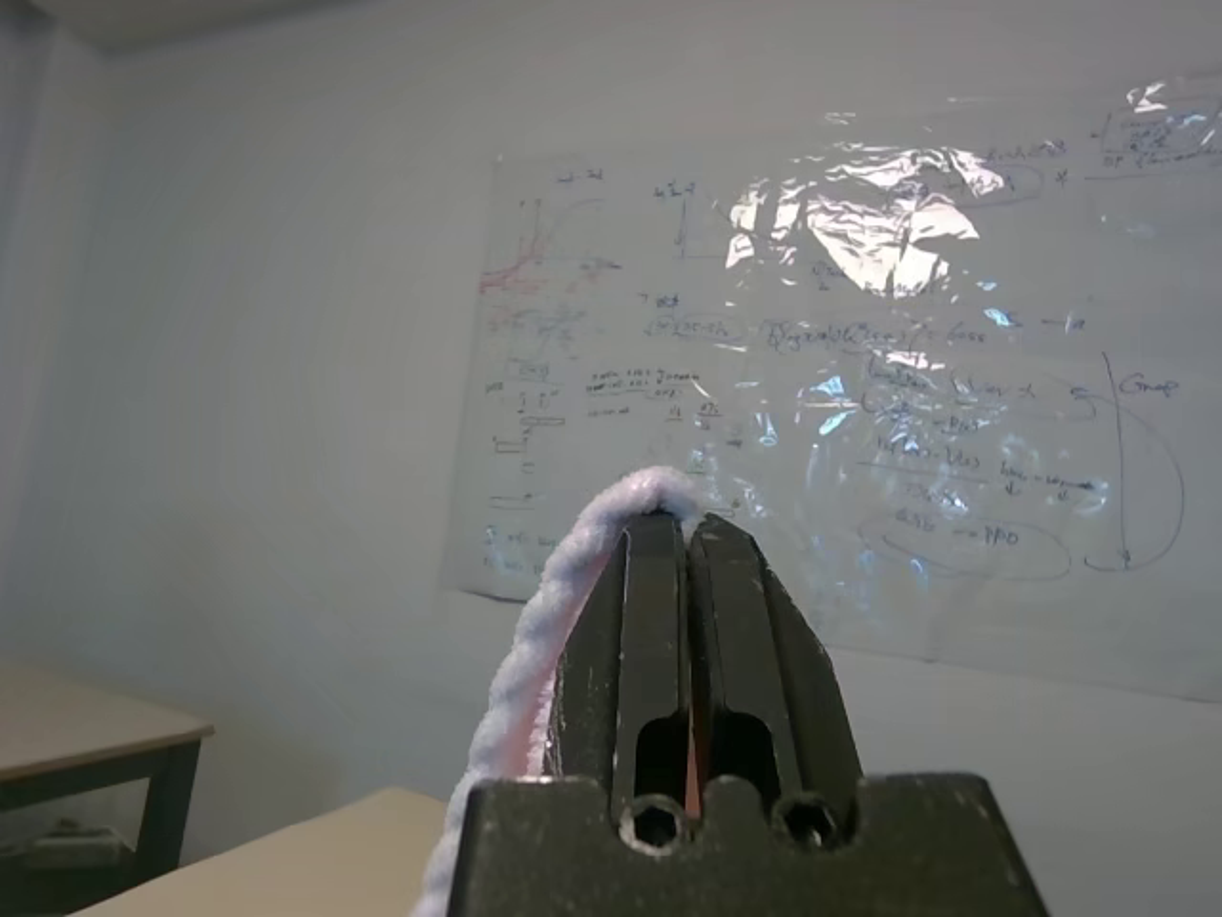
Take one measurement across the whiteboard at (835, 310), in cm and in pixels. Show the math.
Physical span ≈ 82.0 cm
Edge pixels: (835, 115), (835, 644)
Apparent span = 644 - 115 = 529 px
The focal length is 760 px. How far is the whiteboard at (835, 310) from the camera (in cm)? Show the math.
Distance = focal length · physical span / apparent span = 760 · 82.0 / 529 = 117.8 cm
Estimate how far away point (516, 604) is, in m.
1.33
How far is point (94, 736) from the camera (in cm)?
111.8
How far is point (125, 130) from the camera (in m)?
1.94
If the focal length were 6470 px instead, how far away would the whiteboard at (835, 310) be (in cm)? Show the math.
Distance = focal length · physical span / apparent span = 6470 · 82.0 / 529 = 1002.9 cm
